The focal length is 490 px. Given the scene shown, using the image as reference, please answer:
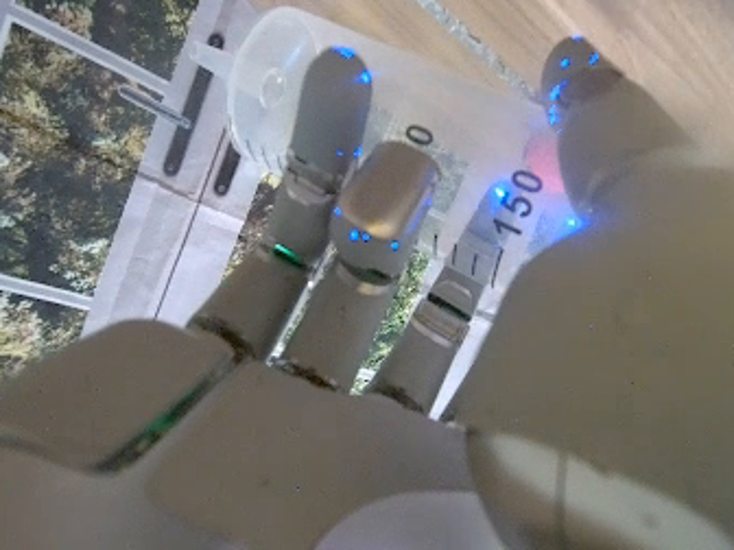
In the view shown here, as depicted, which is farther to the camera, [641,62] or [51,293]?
[51,293]

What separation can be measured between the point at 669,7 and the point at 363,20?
0.726 feet

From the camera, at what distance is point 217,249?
510 millimetres

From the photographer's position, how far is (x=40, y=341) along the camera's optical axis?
0.475 metres

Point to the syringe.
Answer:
[459, 197]

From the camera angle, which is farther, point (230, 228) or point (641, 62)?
point (230, 228)

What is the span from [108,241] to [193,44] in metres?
0.179

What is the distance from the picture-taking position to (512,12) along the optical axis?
216 mm

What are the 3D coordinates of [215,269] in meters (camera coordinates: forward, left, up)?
(0.515, 0.151, 0.005)

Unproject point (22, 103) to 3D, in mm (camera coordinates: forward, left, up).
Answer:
(415, 267, 124)

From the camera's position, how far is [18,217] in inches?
17.27

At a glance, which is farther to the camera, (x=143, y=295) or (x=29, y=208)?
(x=143, y=295)

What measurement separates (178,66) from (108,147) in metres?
0.088

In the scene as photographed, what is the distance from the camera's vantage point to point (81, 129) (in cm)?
43.5

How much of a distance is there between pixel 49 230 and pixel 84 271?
0.139ft

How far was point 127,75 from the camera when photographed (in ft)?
1.424

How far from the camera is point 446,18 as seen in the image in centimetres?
26.0

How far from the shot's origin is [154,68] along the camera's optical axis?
0.439 m
